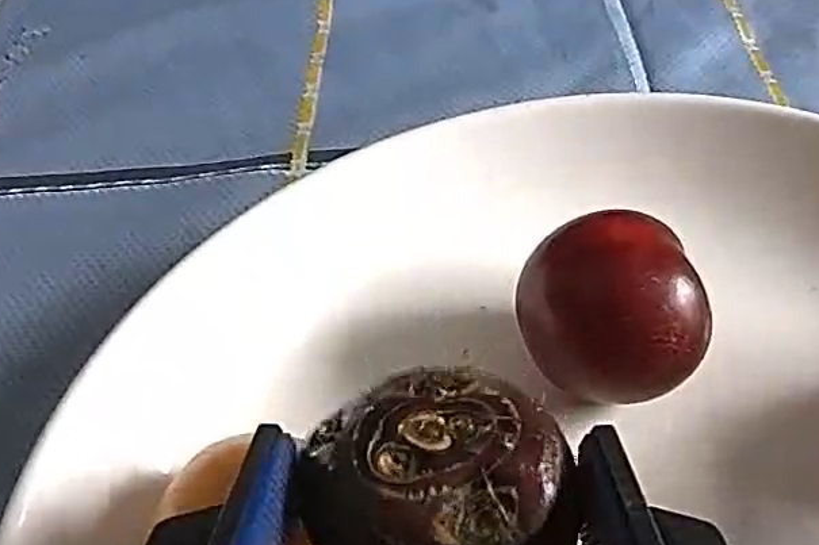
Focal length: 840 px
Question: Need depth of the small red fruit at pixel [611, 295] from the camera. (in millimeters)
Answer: 156 millimeters

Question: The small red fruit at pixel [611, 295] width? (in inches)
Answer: 1.4 inches

